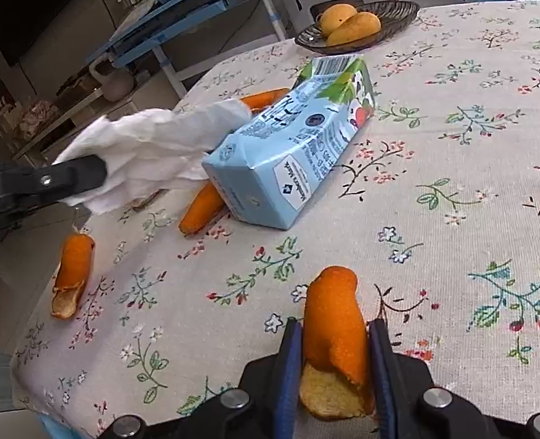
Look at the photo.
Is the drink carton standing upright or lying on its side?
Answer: lying on its side
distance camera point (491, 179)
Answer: In camera coordinates, point (491, 179) has a depth of 147 mm.
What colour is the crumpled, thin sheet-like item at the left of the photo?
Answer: white
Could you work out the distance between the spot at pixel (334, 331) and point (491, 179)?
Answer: In the real scene, the spot at pixel (334, 331) and point (491, 179) are separated by 110 mm, point to point.
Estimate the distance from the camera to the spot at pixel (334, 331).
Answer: The spot at pixel (334, 331) lies at roughly 106 mm from the camera.
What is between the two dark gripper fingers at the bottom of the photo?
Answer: an orange carrot-like piece
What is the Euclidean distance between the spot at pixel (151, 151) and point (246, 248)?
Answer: In the real scene, the spot at pixel (151, 151) and point (246, 248) are separated by 76 mm, point to point.
